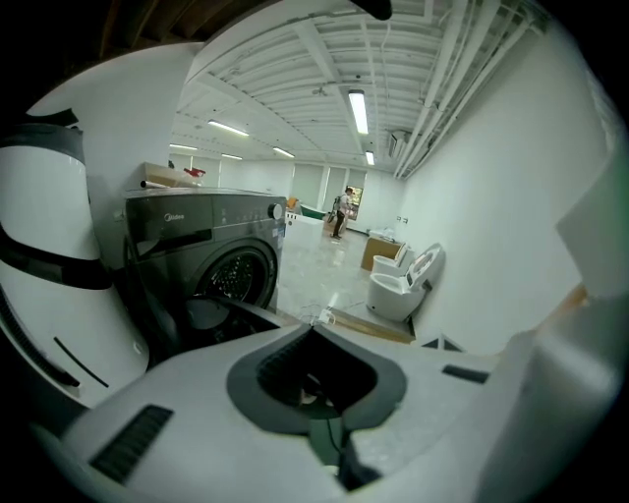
Query: the spot at (435, 262) or the white toilet at pixel (402, 285) nearer to camera
Reply in plain English.
Result: It's the spot at (435, 262).
Query: Please compute the straight-line distance between the white toilet at pixel (402, 285) and the spot at (292, 277). Reply in plain English.
Result: Somewhere around 1.47 metres.
Query: Where along the depth axis is the washing machine at pixel (211, 255), counting from the camera? Reply in plain English.
Result: I'd say 0.38 metres.
Query: If I drew a straight line from the spot at (340, 176) to the washing machine at pixel (211, 255), how long would it be? Reply in plain English.
Result: They're about 5.66 metres apart.
Query: Please tell me the depth of the spot at (215, 232) as seen from the camera. Reply in plain English.
Result: Looks like 0.37 metres.
Query: I want the depth gap: how far behind the spot at (292, 277) is the spot at (340, 176)? Reply in plain English.
Result: The gap is 2.97 metres.
